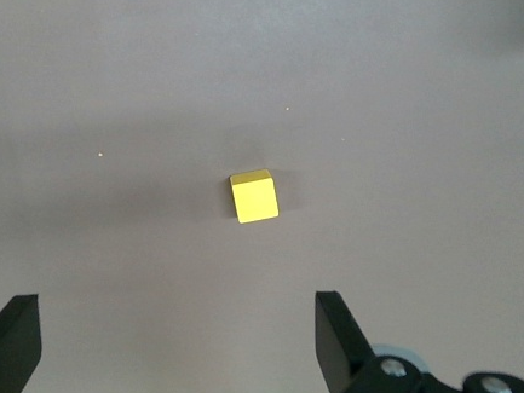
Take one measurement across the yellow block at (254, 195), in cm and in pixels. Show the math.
Actual size ≈ 5.2 cm
Edge pixels: (232, 200), (275, 192)
Apparent size = sqrt((275 - 232)^2 + (200 - 192)^2) = 44 px
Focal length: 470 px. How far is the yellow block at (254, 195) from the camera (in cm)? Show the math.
Distance = focal length * actual size / apparent size = 470 * 5.2 / 44 = 55.5 cm
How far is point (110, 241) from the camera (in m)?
0.63
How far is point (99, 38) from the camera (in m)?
0.58
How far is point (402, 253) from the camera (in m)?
0.63
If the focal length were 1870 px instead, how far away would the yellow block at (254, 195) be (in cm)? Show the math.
Distance = focal length * actual size / apparent size = 1870 * 5.2 / 44 = 221.0 cm
